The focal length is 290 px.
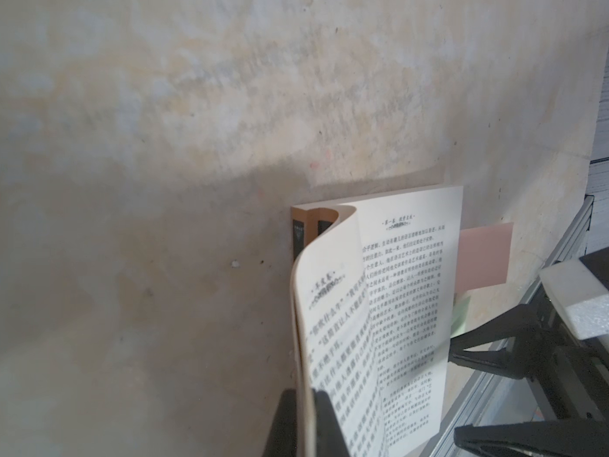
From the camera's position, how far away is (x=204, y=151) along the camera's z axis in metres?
0.112

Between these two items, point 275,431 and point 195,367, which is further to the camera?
point 195,367

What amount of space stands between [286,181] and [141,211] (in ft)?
0.210

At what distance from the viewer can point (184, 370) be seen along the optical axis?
0.126m

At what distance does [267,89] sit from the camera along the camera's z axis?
0.406ft

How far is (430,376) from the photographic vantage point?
9.57 inches

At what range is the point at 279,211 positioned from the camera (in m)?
0.140

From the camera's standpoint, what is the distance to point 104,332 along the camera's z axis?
10.2 centimetres

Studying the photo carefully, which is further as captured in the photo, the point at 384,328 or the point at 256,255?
the point at 384,328

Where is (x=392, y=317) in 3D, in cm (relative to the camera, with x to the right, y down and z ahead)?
(6.0, 5.7, 20.3)

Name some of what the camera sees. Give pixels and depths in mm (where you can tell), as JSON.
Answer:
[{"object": "pink sticky note", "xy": [484, 254], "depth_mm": 245}, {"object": "green sticky note", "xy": [460, 318]}]

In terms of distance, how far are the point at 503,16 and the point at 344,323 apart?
0.274 meters

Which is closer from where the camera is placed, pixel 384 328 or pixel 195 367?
pixel 195 367

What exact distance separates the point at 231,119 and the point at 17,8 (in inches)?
2.57

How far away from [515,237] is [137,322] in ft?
1.364

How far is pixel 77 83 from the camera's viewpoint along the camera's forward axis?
8.4 centimetres

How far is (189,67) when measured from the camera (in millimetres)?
102

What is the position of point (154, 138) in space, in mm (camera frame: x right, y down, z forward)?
(-53, -30, 100)
